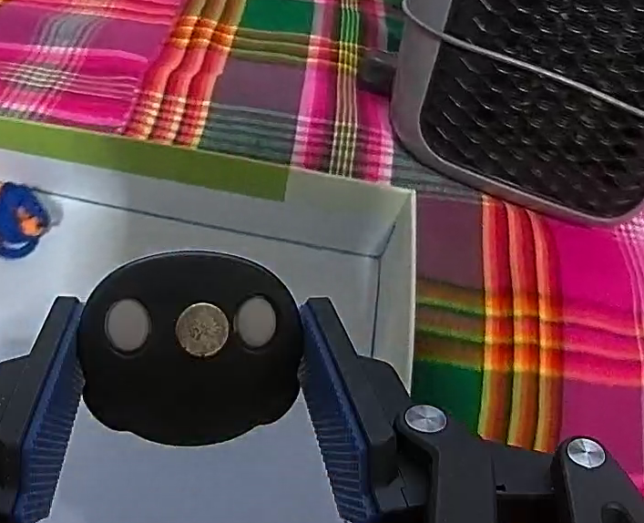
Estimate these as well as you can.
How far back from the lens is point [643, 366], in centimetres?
~18 centimetres
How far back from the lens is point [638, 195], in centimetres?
~18 centimetres
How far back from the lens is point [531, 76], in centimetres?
~16 centimetres
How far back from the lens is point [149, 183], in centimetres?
~17 centimetres
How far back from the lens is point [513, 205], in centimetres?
~21 centimetres
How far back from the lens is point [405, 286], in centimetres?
~15 centimetres
